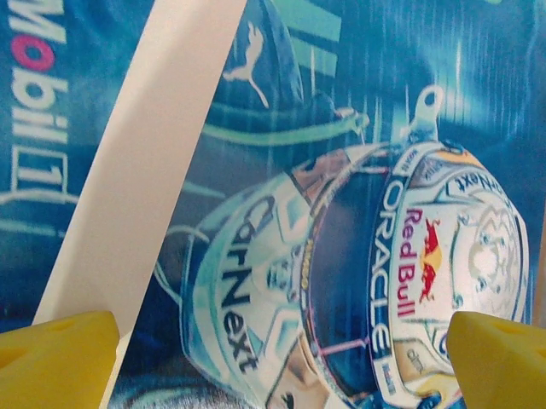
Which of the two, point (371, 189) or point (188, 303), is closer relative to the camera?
point (188, 303)

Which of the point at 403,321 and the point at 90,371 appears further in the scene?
the point at 403,321

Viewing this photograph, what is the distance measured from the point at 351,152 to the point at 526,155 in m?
0.141

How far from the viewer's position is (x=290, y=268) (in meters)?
0.126

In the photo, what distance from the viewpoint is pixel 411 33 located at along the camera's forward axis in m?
0.151

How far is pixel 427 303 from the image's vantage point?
0.540 feet

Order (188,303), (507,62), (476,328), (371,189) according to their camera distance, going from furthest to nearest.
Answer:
1. (507,62)
2. (371,189)
3. (188,303)
4. (476,328)

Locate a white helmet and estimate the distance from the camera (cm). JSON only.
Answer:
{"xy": [342, 170], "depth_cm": 13.6}

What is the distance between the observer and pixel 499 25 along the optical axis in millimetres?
184

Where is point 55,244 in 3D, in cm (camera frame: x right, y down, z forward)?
(-6.0, 1.1, 8.9)

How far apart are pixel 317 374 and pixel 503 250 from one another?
13.9 centimetres

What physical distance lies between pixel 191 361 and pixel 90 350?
3.6 cm

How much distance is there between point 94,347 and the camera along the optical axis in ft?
0.273

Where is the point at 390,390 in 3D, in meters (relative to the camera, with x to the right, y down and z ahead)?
(0.053, 0.087, 0.155)

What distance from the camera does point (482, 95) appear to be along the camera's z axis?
0.589 ft

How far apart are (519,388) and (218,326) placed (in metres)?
0.083

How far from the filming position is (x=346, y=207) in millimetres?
137

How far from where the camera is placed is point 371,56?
0.459 ft
